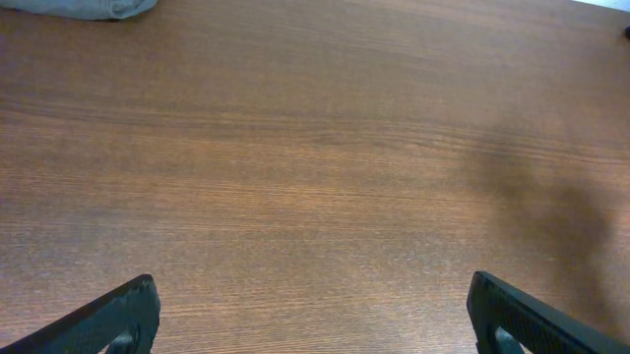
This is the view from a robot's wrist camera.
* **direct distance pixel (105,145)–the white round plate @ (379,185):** Can't see any white round plate
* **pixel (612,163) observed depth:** 45.1 cm
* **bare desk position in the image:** (315,147)
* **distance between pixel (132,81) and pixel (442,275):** 38.0 cm
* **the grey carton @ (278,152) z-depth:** Can't see any grey carton
